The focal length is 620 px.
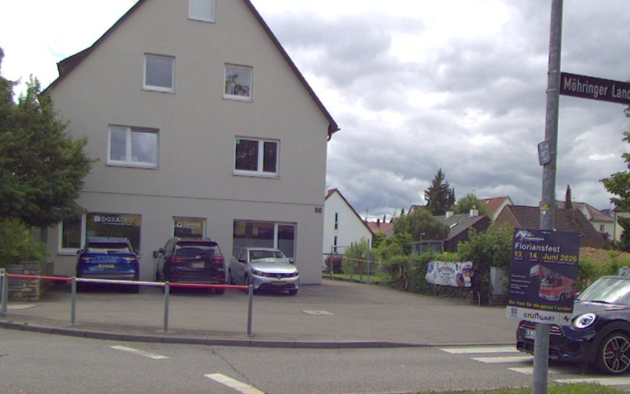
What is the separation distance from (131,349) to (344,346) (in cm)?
352

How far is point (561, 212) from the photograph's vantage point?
256ft

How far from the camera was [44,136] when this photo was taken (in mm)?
18805

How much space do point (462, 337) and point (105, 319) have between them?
700 centimetres

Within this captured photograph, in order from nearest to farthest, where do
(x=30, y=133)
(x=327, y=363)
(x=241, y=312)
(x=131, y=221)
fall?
1. (x=327, y=363)
2. (x=241, y=312)
3. (x=30, y=133)
4. (x=131, y=221)

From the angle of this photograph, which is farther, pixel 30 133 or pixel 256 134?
pixel 256 134

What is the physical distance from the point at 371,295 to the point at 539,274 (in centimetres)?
1384

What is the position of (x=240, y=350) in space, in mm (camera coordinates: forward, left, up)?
(9668, 1194, -2348)

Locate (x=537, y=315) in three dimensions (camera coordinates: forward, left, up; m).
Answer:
(5.76, -2.07, -1.06)

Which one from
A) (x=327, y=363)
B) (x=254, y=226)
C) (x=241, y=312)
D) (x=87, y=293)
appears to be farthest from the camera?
(x=254, y=226)

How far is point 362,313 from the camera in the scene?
14968mm

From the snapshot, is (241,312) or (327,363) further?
(241,312)

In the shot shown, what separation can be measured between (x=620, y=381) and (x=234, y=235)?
1784cm

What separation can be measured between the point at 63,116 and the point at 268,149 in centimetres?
1111

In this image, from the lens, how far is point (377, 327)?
12396 mm

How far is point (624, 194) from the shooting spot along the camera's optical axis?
16467 mm

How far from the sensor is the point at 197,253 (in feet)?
59.7

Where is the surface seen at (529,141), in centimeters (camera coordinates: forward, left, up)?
(596, -201, 49)

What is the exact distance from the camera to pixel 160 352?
9.07m

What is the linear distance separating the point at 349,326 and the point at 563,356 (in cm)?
413

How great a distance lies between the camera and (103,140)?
895 inches

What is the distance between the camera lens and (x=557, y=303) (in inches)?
225

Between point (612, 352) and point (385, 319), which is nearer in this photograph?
point (612, 352)
